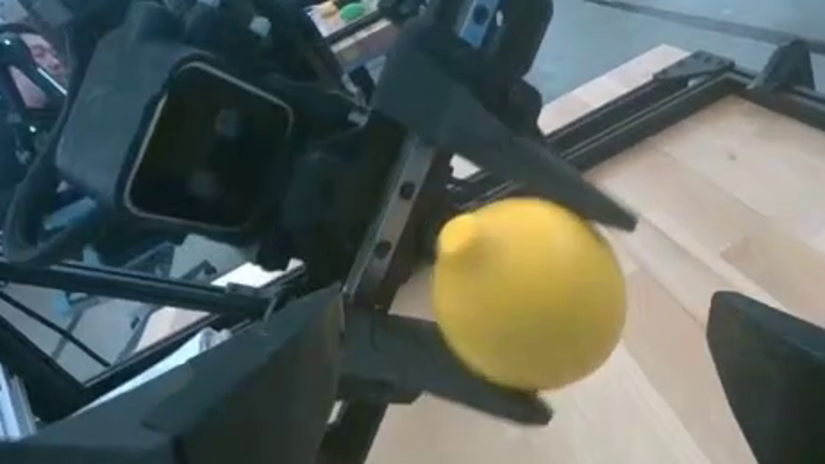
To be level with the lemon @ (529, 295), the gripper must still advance 1.6 cm.
